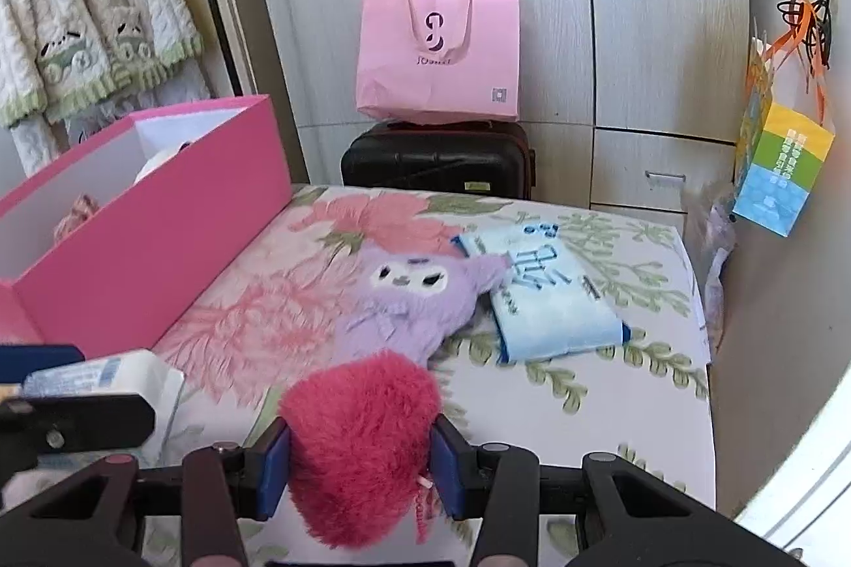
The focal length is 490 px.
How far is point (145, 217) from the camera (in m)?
0.302
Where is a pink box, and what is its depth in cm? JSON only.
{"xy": [105, 290], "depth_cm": 28.3}
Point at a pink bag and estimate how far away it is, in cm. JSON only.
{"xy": [439, 58], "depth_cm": 79.1}
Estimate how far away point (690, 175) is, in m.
0.851
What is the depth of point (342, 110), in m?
1.056
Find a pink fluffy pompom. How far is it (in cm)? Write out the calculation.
Pixel: (358, 420)
Opposite edges: (355, 362), (375, 541)
Size in pixels = √((375 - 355)² + (541 - 362)²) = 180 px
True size ≈ 5.1 cm
Depth = focal length · true size / size in pixels = 490 · 5.1 / 180 = 13.9 cm
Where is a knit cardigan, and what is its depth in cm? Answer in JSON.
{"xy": [83, 14], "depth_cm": 81.6}
